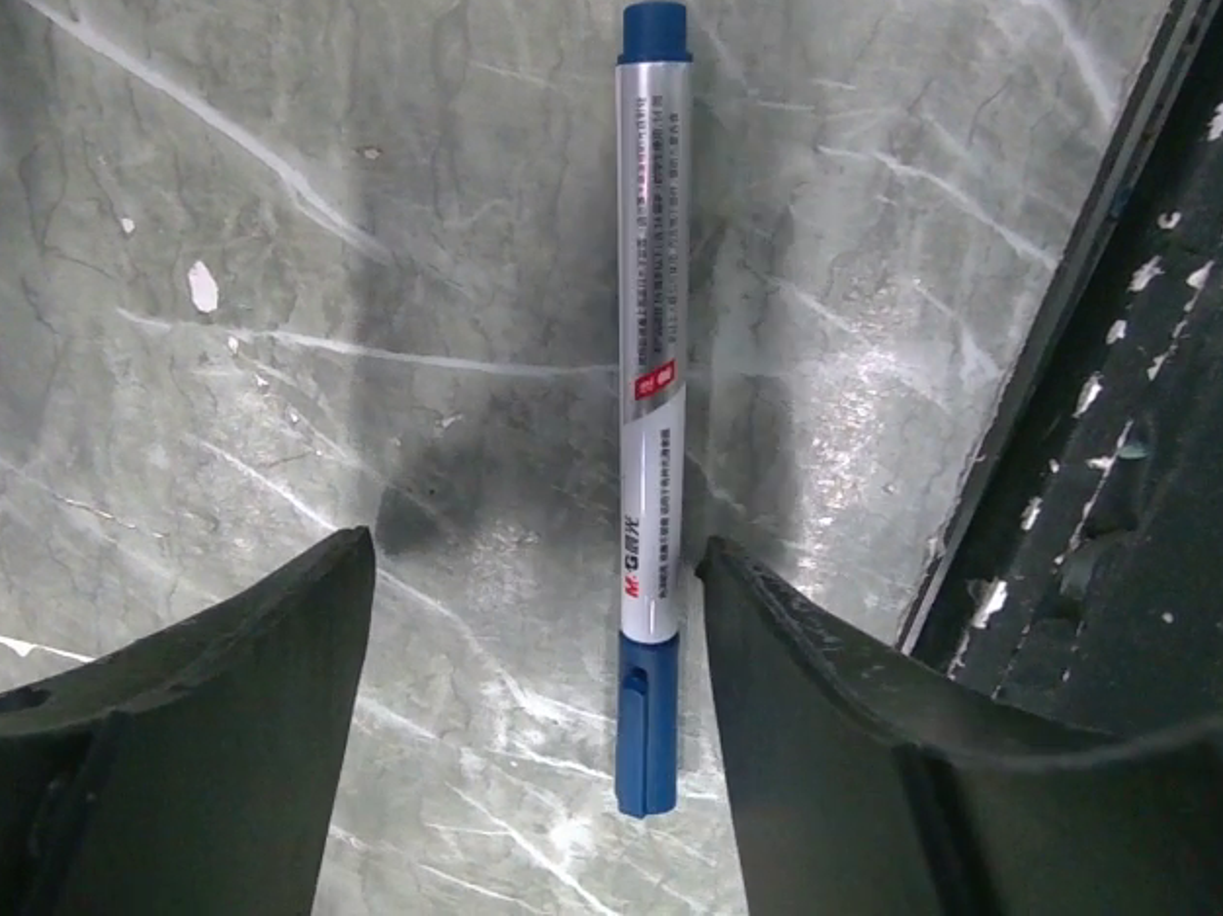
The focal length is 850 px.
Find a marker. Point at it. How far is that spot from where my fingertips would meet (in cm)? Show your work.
Where the fingertips would meet: at (539, 551), depth ≈ 14.9 cm
Marker: at (653, 65), depth ≈ 11.7 cm
Forward = object depth - fingertip depth = 11.7 - 14.9 = -3.2 cm
Right of the fingertips ≈ 1.7 cm
Down from the fingertips ≈ -7.1 cm
Straight-line distance = sqrt(forward^2 + right^2 + down^2) = sqrt((-3.2)^2 + 1.7^2 + (-7.1)^2) = 8.0 cm
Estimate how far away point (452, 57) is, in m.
0.125
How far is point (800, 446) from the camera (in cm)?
14.3
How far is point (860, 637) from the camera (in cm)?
9.5
